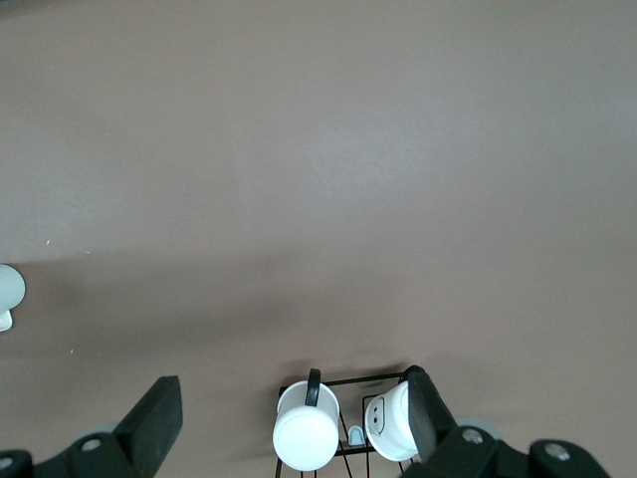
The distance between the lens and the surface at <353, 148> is 60.1 cm.
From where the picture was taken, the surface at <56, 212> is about 60.9 cm away.
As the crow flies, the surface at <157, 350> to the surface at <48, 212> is 28.1 cm.
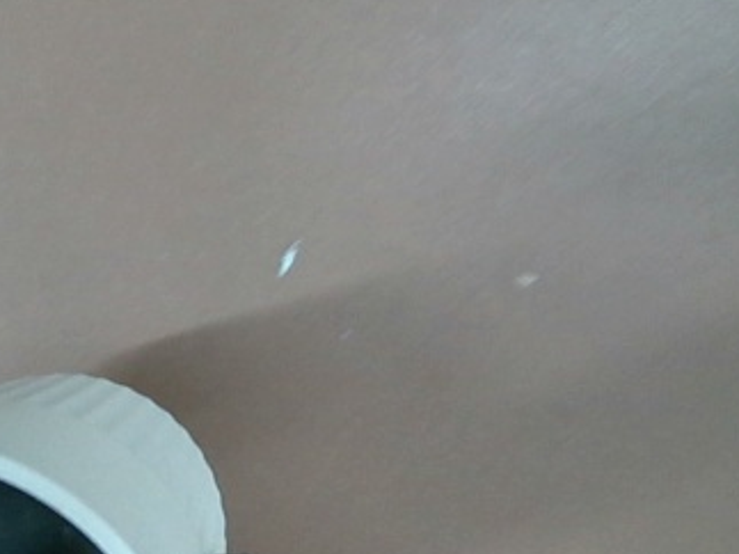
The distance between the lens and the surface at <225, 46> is 23.6 cm.
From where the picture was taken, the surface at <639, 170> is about 24.8 cm away.
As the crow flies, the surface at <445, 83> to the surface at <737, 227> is 8.8 cm.
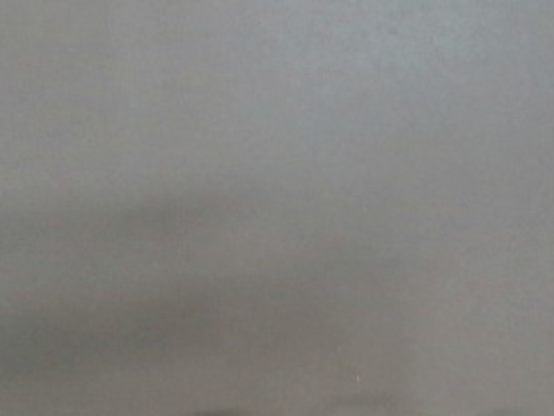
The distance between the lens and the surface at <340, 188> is 61.5 cm.
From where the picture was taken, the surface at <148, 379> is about 64.2 cm away.
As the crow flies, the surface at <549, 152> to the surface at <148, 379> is 37.7 cm.
